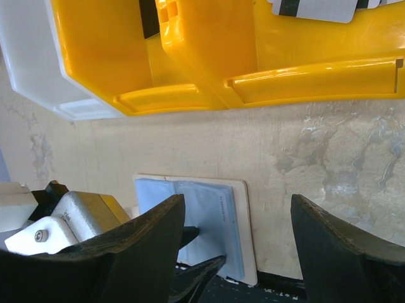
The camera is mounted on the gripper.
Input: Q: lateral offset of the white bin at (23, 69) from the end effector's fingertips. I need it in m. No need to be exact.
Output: I'd say 0.22 m left.
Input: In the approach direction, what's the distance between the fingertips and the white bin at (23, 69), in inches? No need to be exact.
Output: Approx. 7 in.
